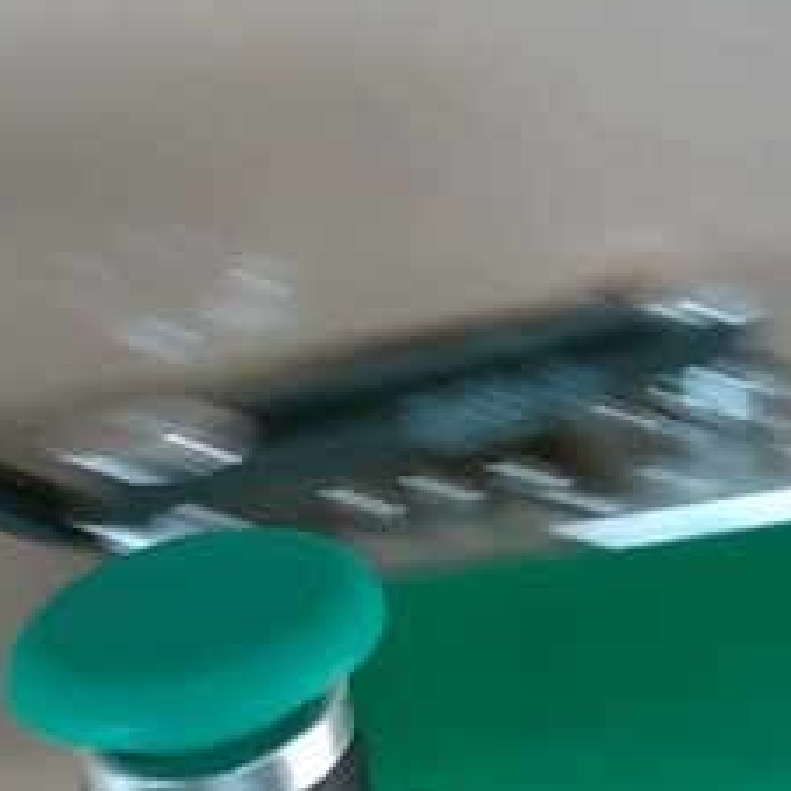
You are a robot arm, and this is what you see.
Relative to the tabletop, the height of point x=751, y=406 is 35 mm.
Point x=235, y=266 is 0 mm above the tabletop.
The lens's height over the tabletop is 276 mm.
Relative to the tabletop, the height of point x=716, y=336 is 37 mm.
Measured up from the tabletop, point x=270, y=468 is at 61 mm.
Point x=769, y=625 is 71 mm above the tabletop.
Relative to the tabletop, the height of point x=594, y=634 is 71 mm.
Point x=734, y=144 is 0 mm above the tabletop.
